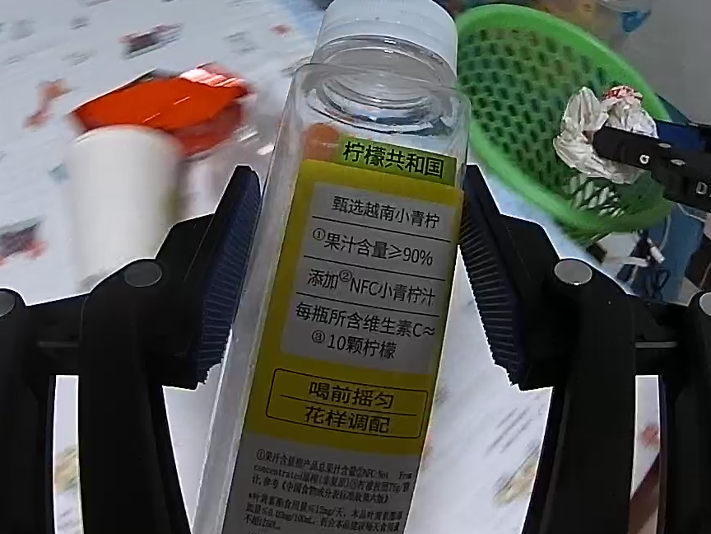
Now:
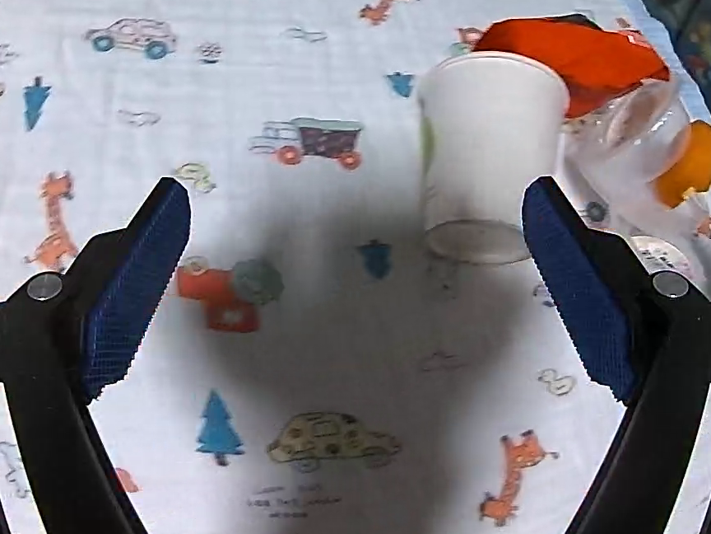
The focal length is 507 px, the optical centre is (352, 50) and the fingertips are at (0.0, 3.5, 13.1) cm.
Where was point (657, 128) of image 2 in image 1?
[251, 142]
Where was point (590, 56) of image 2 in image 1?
[172, 103]
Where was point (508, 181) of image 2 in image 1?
[115, 236]
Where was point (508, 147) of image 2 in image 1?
[110, 208]
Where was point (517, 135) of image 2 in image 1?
[116, 196]
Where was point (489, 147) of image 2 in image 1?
[101, 214]
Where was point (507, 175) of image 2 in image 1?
[113, 231]
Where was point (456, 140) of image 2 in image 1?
[81, 214]
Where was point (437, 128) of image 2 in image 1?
[69, 207]
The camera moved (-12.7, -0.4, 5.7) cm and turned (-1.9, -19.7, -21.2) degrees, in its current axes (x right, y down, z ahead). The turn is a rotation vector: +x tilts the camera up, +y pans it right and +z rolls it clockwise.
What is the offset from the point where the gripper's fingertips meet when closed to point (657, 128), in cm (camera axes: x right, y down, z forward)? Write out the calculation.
In image 1: (251, 142)
Lens distortion: too large to triangulate
Estimated depth ≈ 21.8 cm
Right of the camera ≈ 15.3 cm
Down from the camera ≈ 3.9 cm
Offset = (right, down, depth) - fingertips = (15.3, 3.9, 21.8) - (0.0, 3.5, 13.1) = (15.3, 0.4, 8.7) cm
Between the fingers? no
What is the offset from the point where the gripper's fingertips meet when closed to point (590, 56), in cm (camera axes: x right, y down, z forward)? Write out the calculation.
In image 1: (172, 103)
Lens distortion: too large to triangulate
Estimated depth ≈ 23.3 cm
Right of the camera ≈ 11.9 cm
Down from the camera ≈ 0.3 cm
Offset = (right, down, depth) - fingertips = (11.9, 0.3, 23.3) - (0.0, 3.5, 13.1) = (11.9, -3.2, 10.2) cm
Between the fingers? no
